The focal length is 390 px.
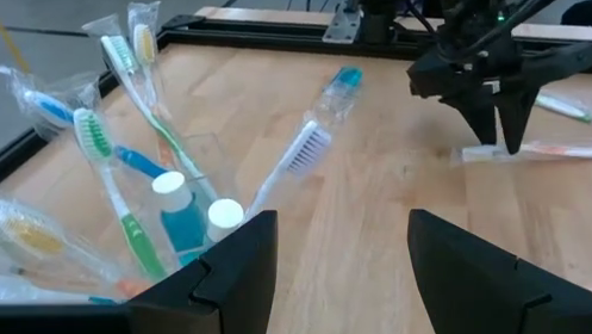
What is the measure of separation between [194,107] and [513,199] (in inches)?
15.70

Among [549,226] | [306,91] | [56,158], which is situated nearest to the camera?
[549,226]

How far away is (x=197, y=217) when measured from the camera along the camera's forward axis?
29.8 cm

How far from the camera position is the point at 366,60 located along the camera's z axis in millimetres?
601

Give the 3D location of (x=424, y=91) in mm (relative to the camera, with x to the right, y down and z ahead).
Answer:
(123, -72, 363)

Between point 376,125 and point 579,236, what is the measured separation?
0.765 feet

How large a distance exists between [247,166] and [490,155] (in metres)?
0.267

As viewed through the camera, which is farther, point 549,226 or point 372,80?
point 372,80

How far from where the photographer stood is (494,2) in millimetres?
312

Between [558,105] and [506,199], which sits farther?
[558,105]

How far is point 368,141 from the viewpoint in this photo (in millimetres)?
450

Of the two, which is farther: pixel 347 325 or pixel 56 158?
pixel 56 158

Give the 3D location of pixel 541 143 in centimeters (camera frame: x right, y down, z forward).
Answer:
(27.9, -2.6, 42.8)

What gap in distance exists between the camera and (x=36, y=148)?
46.8 centimetres

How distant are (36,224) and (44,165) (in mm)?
346

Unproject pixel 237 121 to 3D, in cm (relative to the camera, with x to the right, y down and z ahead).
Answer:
(-7.4, -5.9, 49.5)

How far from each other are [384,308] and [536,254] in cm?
14.2

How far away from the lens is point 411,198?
378mm

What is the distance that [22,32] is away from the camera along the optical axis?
2997 mm

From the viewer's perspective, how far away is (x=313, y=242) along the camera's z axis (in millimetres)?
347

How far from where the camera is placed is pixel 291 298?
308mm

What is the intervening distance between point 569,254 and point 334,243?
19.9 cm

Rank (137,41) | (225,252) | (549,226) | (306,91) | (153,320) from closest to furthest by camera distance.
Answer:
1. (153,320)
2. (225,252)
3. (137,41)
4. (549,226)
5. (306,91)
